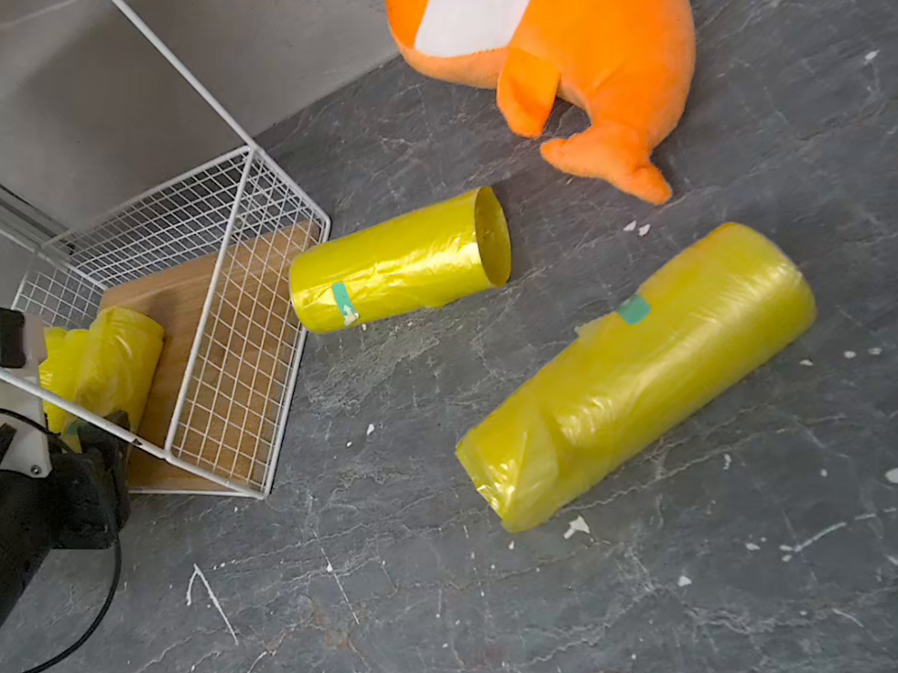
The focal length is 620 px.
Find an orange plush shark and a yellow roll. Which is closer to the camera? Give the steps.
Orange plush shark: at (535, 0), depth ≈ 30.9 cm
Yellow roll: at (718, 313), depth ≈ 22.2 cm
Compare the depths: 22.2 < 30.9
Closer to the camera: yellow roll
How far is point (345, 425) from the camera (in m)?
0.376
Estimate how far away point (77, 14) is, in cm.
52.0
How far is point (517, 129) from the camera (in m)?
0.326
